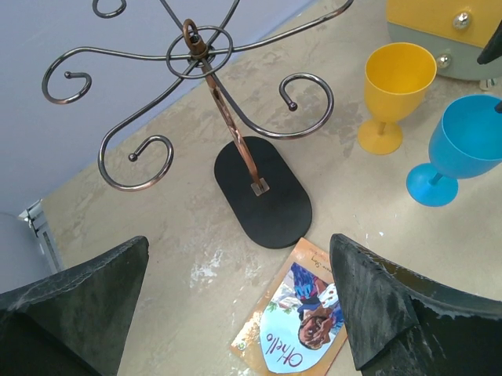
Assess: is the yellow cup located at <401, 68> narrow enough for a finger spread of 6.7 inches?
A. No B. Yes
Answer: B. Yes
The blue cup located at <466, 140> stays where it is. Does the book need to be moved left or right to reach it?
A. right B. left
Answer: A. right
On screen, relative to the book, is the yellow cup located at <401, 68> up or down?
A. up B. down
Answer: A. up
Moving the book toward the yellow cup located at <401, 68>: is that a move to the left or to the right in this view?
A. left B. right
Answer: B. right
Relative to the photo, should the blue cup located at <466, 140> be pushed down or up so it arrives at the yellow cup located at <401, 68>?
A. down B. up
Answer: B. up
